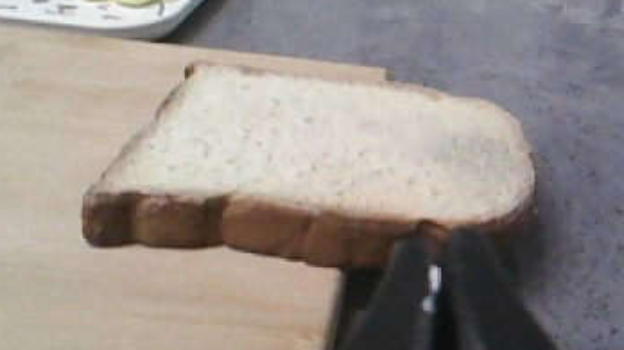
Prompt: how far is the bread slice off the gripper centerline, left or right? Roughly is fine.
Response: 42 mm to the left.

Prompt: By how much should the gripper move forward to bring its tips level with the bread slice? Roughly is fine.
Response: 159 mm.

